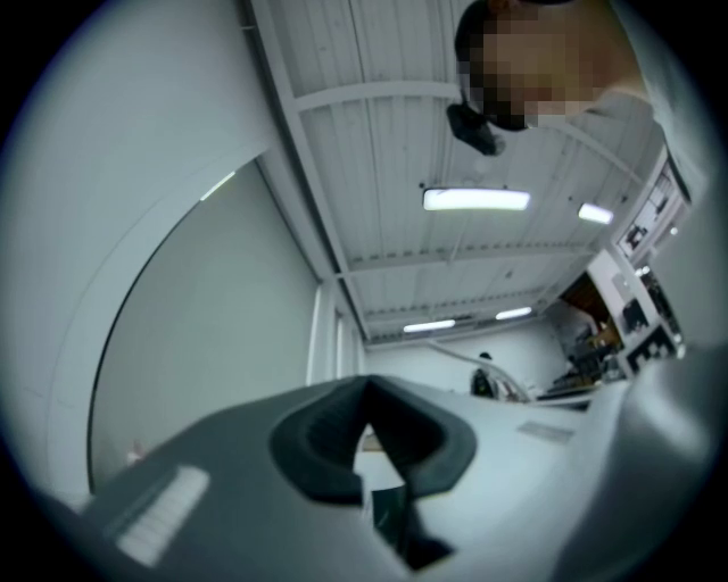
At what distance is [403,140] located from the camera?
114.2 centimetres

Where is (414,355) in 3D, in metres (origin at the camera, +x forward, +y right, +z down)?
(4.457, 1.353, 1.781)

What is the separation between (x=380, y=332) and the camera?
4.474 meters

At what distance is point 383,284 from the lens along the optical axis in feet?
9.212

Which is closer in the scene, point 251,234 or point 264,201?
point 251,234

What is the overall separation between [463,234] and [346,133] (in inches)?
70.44

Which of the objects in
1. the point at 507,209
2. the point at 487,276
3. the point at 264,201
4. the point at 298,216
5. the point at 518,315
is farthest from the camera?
the point at 518,315

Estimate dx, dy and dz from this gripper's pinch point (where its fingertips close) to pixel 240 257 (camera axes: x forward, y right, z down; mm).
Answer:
(692, -684, -234)

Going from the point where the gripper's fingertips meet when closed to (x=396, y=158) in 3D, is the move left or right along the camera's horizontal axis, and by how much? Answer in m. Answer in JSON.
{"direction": "right", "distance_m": 0.264}

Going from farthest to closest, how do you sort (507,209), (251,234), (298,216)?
(507,209)
(298,216)
(251,234)

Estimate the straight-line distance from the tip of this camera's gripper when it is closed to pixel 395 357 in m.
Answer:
4.772

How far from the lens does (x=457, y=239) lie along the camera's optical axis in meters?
1.804

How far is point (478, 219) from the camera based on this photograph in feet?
5.946

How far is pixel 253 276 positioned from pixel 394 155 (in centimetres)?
146.7

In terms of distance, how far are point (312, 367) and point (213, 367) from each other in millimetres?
1068

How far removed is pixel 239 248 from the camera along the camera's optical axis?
797 millimetres

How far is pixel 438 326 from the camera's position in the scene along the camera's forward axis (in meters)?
4.008

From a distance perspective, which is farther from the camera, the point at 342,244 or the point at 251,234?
the point at 342,244

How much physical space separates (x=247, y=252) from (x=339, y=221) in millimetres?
1147

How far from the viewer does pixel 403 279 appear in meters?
2.712

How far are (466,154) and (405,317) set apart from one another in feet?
9.777

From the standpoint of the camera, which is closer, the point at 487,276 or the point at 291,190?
the point at 291,190

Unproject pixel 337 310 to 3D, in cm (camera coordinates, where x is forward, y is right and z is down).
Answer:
(277.9, -46.3, 33.3)

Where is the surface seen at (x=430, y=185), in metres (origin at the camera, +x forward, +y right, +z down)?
(1.489, 0.647, -1.045)

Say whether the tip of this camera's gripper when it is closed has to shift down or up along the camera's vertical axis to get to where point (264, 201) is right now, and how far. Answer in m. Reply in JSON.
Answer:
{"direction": "up", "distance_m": 0.685}

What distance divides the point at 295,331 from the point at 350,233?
1241 mm

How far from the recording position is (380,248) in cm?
216.5
